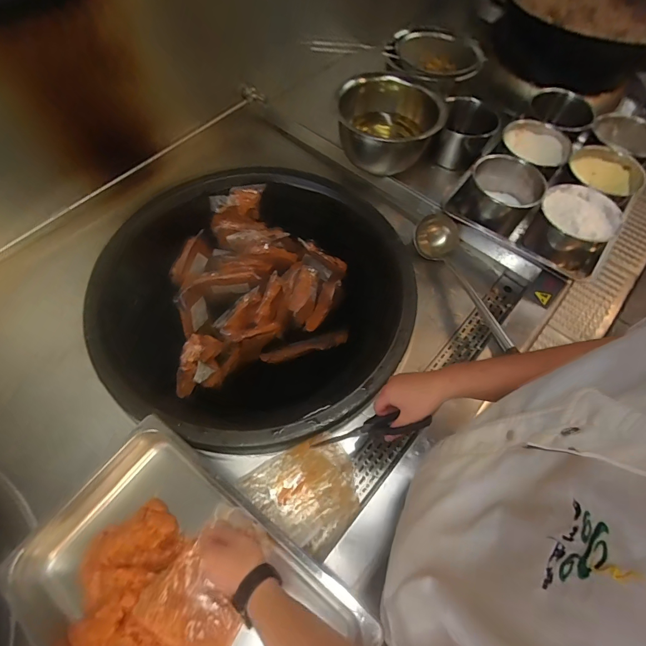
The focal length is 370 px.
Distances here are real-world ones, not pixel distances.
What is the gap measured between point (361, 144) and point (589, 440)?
953 mm

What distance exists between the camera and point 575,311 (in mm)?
1893

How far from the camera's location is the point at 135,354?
0.854 metres

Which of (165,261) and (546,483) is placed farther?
(165,261)

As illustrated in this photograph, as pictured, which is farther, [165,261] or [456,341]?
[165,261]

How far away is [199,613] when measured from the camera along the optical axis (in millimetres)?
561

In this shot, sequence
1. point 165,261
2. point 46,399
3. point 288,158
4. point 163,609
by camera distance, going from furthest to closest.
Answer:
1. point 288,158
2. point 165,261
3. point 46,399
4. point 163,609

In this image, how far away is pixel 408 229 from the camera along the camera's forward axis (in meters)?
1.068

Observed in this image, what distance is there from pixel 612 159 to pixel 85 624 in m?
1.484

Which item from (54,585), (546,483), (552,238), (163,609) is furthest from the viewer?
(552,238)

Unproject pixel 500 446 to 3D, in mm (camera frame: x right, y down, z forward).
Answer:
(193, 134, 404)

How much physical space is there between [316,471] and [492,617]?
1.606ft

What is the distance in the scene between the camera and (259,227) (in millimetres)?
999

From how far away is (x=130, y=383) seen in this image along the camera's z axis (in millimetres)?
775

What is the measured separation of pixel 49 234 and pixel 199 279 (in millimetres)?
501

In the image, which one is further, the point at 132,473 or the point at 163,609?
the point at 132,473

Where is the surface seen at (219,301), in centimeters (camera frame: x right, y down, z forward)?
(-27.0, -5.7, 96.9)

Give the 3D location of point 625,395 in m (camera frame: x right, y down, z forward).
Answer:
(0.244, 0.059, 0.300)

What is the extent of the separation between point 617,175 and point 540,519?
106.5 cm

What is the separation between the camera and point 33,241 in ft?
3.303

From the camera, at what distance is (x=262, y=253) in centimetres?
94.4

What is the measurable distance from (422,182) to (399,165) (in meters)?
0.107

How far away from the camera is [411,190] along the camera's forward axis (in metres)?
1.063
